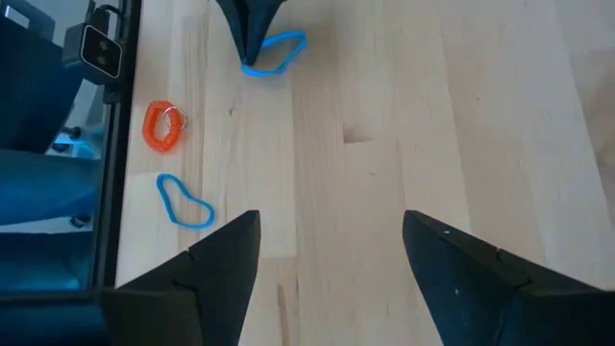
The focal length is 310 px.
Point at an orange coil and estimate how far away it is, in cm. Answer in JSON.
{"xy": [160, 107], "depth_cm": 32.9}
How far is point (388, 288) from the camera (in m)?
0.25
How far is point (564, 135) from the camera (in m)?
0.24
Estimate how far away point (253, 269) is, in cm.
9.5
